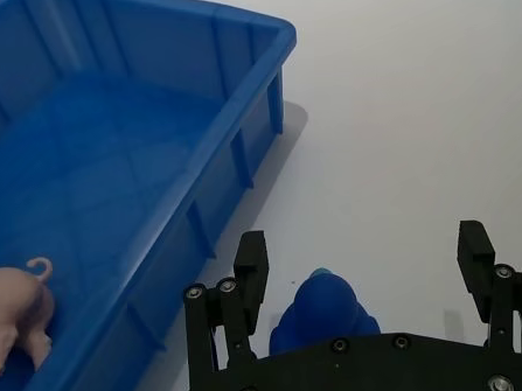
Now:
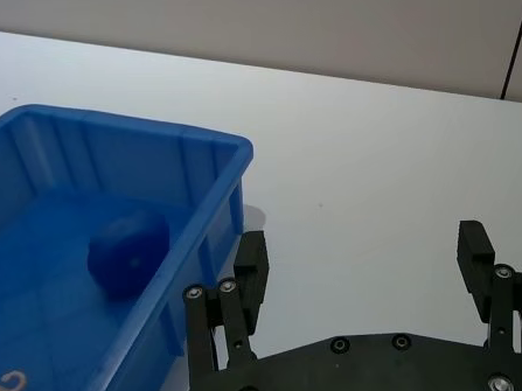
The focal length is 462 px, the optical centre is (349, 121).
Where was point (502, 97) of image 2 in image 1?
out of view
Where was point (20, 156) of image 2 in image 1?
[39, 33]
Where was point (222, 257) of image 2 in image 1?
[258, 156]
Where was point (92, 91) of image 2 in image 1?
out of view
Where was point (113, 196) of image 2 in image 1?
[142, 83]
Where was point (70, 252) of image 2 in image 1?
[96, 140]
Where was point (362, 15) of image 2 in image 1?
out of view
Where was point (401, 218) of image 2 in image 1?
[460, 127]
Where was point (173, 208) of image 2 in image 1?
[206, 99]
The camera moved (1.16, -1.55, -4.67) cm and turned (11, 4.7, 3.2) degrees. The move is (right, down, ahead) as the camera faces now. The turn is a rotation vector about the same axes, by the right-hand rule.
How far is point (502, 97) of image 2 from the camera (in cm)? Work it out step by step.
In image 1: out of view, so can't triangulate
Depth ~ 55.4 cm
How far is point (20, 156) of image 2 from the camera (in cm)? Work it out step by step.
In image 1: (39, 33)
Lens distortion: small
Without the rotation = (39, 33) rotated by (-11, -4.7, -3.2) degrees = (-16, 139)
Shift in x = -16 - 20 = -36 px
Pixels from centre = -16 - 349 = -365 px
Depth = (focal length * move right - pixels from centre * move ahead) / shift = (462 * 1.16 - (-365) * (-4.67)) / (-36) = (535.92 - 1704.55) / (-36) = -1168.63 / (-36) = 32.5 cm
